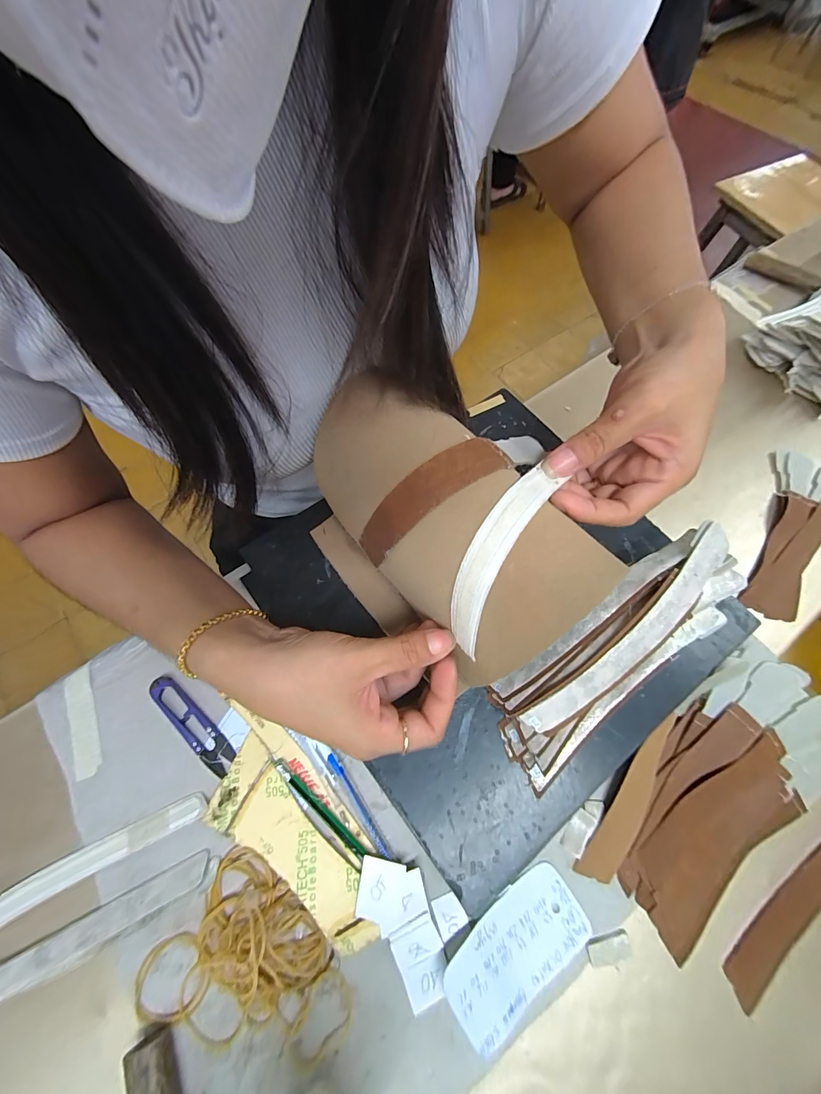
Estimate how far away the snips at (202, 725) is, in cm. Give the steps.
Edge pixels: (156, 679), (227, 769)
Real span ~ 9.3 cm
Apparent span = sqrt((227 - 156)**2 + (769 - 679)**2) = 115 px
Focal length ~ 380 px
Distance from the camera = focal length * real span / apparent span = 380 * 9.3 / 115 = 30.7 cm
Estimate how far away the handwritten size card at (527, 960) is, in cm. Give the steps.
Edge pixels: (569, 888), (458, 1022)
Real span ~ 11.6 cm
Apparent span = sqrt((569 - 458)**2 + (1022 - 888)**2) = 174 px
Distance from the camera = focal length * real span / apparent span = 380 * 11.6 / 174 = 25.3 cm
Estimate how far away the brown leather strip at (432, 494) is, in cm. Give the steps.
Edge pixels: (359, 544), (496, 443)
Real span ~ 9.8 cm
Apparent span = sqrt((496 - 359)**2 + (544 - 443)**2) = 170 px
Distance from the camera = focal length * real span / apparent span = 380 * 9.8 / 170 = 21.9 cm
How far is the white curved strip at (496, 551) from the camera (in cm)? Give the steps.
Edge pixels: (543, 464), (454, 639)
Real span ~ 10.5 cm
Apparent span = sqrt((543 - 454)**2 + (639 - 464)**2) = 196 px
Distance from the camera = focal length * real span / apparent span = 380 * 10.5 / 196 = 20.4 cm
